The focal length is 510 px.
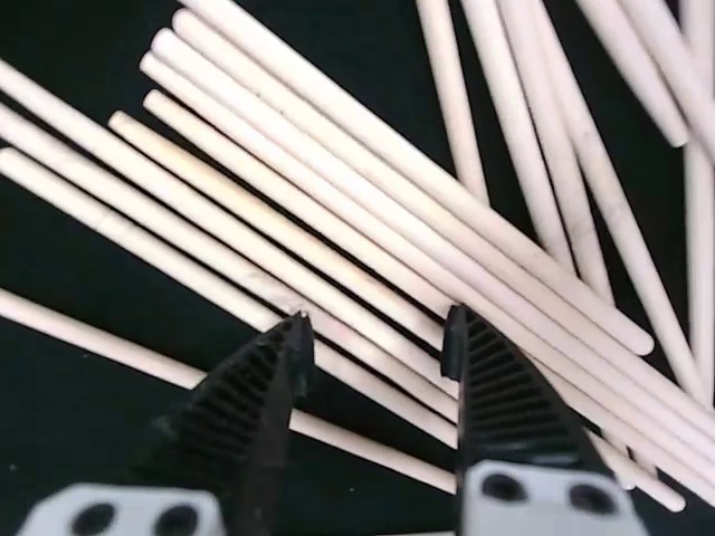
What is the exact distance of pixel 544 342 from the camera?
141mm

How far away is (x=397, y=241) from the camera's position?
5.02 inches

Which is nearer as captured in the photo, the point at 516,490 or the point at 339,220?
the point at 516,490

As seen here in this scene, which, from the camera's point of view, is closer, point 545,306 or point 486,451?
point 486,451

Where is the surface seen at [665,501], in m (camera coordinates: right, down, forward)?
(0.103, 0.078, 0.166)

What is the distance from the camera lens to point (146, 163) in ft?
0.389

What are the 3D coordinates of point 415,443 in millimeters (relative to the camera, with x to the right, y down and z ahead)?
(20, 56, 158)

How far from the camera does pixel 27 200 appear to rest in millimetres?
122

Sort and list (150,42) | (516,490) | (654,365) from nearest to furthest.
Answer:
1. (516,490)
2. (150,42)
3. (654,365)

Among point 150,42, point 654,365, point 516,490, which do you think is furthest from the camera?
point 654,365

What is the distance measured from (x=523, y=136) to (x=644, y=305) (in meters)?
0.062

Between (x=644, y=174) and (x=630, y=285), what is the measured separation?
3.2 cm

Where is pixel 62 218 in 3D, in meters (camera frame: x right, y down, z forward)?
(-0.070, -0.011, 0.124)

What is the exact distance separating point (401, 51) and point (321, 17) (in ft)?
0.062

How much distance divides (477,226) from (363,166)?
0.106 feet

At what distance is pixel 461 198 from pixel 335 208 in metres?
0.031

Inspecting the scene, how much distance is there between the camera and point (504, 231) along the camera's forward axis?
127mm

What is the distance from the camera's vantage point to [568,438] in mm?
87

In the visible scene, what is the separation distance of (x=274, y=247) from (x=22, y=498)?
124 mm

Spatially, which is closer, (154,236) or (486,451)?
(486,451)

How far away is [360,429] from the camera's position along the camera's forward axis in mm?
154

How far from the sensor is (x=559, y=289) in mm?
135

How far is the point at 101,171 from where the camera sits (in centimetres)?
11.9
